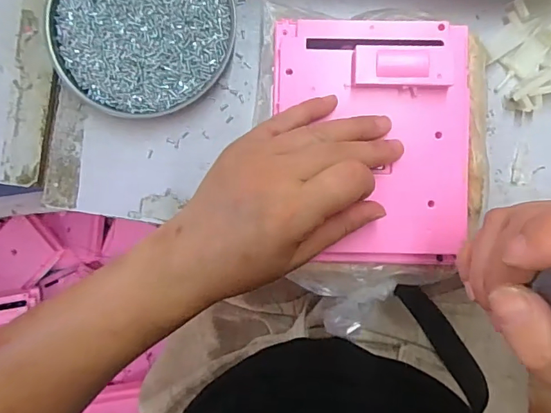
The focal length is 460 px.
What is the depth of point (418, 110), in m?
0.280
